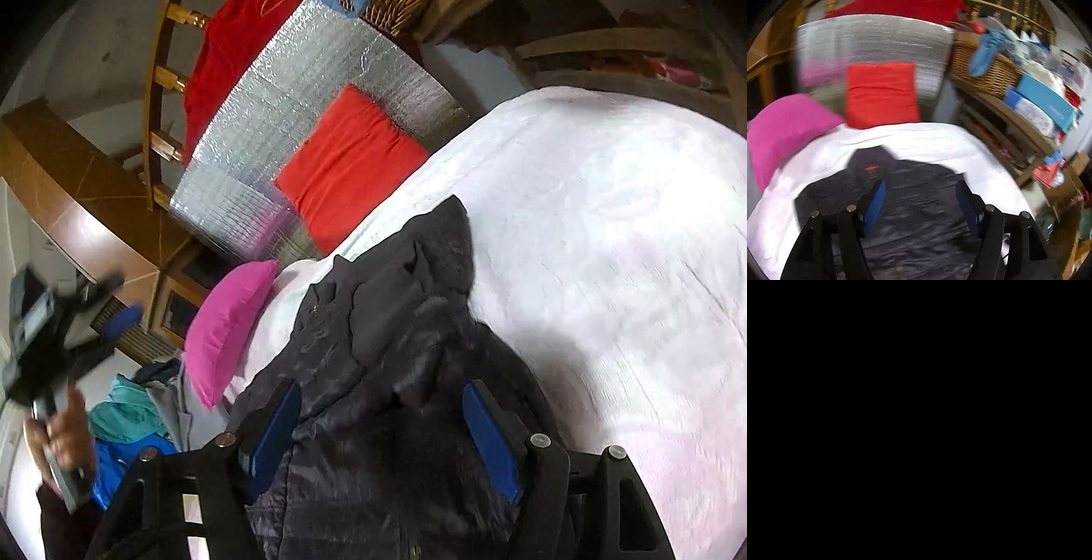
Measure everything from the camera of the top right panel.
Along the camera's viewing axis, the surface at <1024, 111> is 42 centimetres out.
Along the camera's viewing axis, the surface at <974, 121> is 105 centimetres out.
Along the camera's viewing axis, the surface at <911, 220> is 28 centimetres out.
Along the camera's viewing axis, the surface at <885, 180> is 37 centimetres out.
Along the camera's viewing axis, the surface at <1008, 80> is 46 centimetres out.
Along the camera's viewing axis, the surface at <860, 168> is 38 centimetres out.
